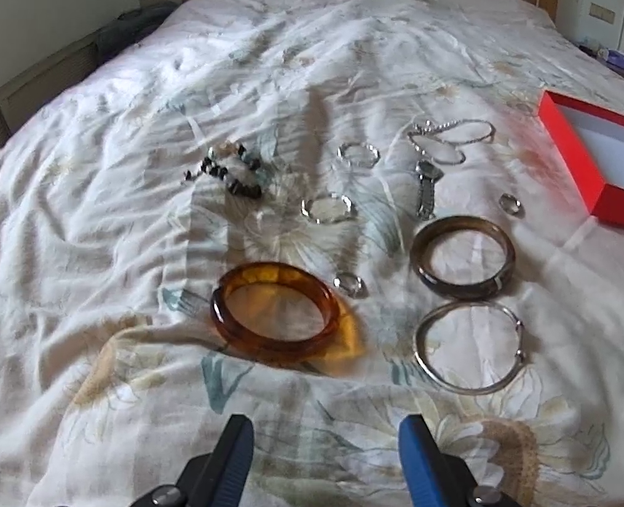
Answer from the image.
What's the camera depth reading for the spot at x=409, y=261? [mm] 258 millimeters
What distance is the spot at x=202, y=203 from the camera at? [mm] 277 millimeters
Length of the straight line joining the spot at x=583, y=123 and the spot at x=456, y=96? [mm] 175 millimeters
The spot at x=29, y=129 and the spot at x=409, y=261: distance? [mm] 867 millimeters
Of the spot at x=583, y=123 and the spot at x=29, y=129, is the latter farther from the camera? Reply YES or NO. YES
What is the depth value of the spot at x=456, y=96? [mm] 435 millimeters
